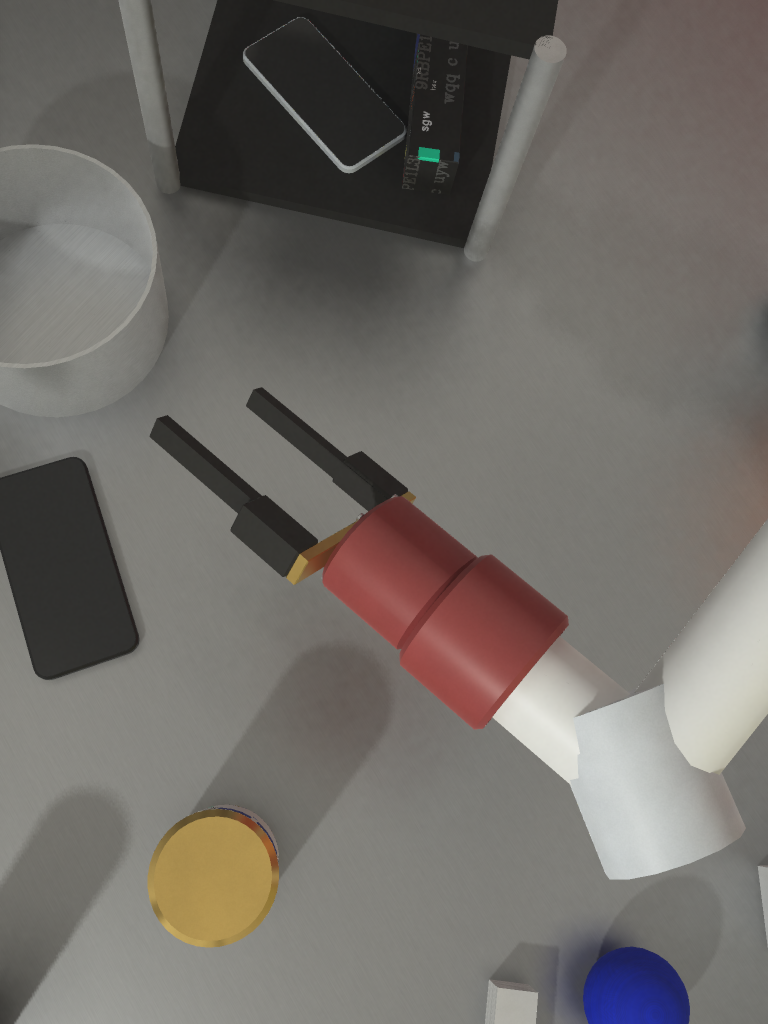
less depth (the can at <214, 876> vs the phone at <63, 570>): The can.
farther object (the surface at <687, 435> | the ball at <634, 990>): The surface at <687, 435>.
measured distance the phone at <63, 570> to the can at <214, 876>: 252 millimetres.
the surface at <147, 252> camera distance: 730 millimetres.
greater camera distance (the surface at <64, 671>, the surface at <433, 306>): The surface at <433, 306>.
